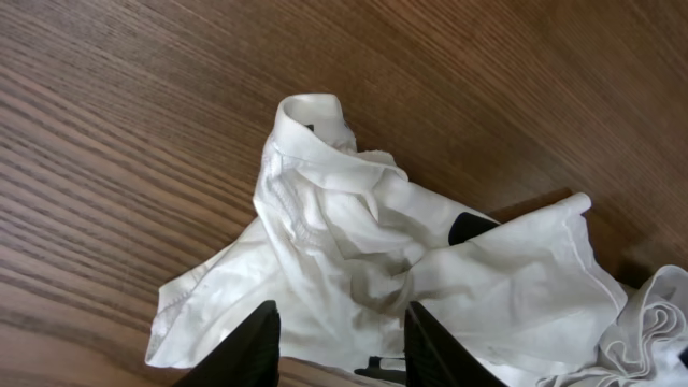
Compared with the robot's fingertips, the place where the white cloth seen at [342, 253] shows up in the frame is higher.
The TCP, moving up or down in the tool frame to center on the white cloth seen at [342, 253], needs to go 0.05 m down.
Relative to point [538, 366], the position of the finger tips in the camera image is higher.
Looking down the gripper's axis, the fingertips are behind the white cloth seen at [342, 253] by 0.10 m.
